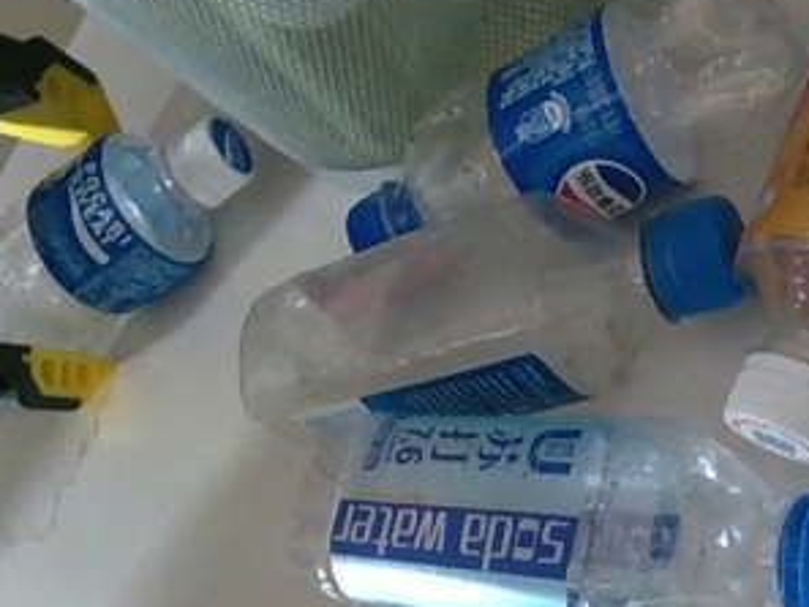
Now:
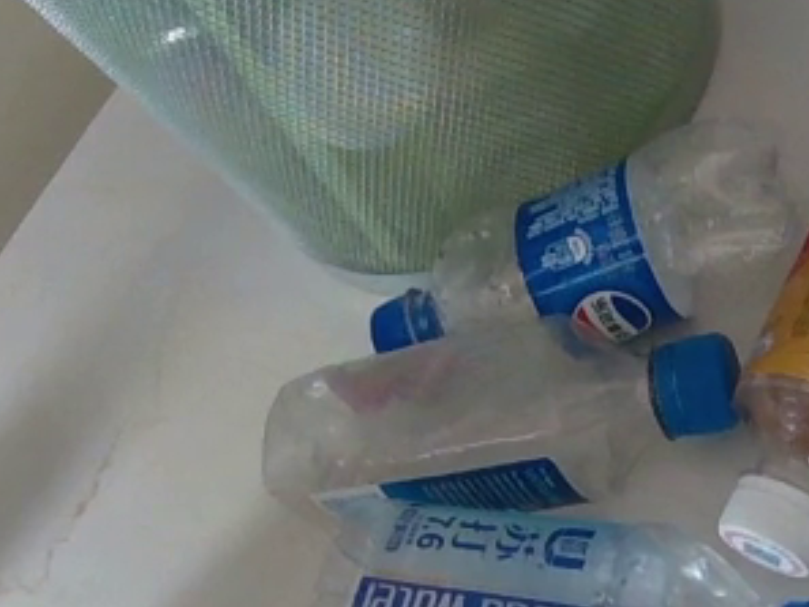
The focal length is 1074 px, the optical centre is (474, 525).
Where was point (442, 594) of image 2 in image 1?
[423, 513]
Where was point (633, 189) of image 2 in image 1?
[611, 38]
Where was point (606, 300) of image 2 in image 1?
[591, 171]
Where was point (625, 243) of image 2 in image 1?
[606, 103]
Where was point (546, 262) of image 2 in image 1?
[521, 134]
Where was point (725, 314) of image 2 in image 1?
[727, 173]
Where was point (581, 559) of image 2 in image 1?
[568, 463]
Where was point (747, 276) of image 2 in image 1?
[750, 127]
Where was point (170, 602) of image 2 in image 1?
[174, 539]
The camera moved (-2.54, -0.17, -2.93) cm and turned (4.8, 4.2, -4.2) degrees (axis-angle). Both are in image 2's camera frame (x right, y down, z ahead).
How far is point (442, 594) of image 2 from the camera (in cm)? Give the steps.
Match in image 1: (423, 513)
Lens distortion: small
Corrected for the turn = (423, 513) rotated by (-4.8, -4.2, 4.2) degrees = (341, 597)
Disparity in x = 341 - 442 = -101 px
Pixels from centre = 341 - 474 = -133 px
Depth = (focal length × move right - pixels from centre × move ahead) / disparity = (1074 × (-2.54) - (-133) × (-2.93)) / (-101) = (-2727.96 - 389.69) / (-101) = -3117.65 / (-101) = 30.9 cm
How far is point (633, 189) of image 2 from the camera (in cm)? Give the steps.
Match in image 1: (611, 38)
Lens distortion: small
Corrected for the turn = (611, 38) rotated by (-4.8, -4.2, 4.2) degrees = (559, 154)
Disparity in x = 559 - 633 = -74 px
Pixels from centre = 559 - 474 = 85 px
Depth = (focal length × move right - pixels from centre × move ahead) / disparity = (1074 × (-2.54) - 85 × (-2.93)) / (-74) = (-2727.96 - (-249.05)) / (-74) = -2478.91 / (-74) = 33.5 cm
